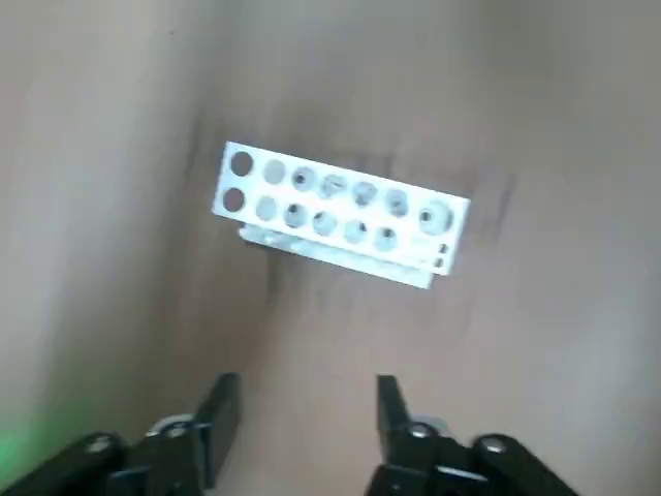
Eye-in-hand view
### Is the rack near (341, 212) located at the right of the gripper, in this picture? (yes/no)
Yes

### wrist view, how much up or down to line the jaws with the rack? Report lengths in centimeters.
6.4 centimeters up relative to the gripper axis.

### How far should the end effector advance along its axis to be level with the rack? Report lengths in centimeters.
21.4 centimeters.

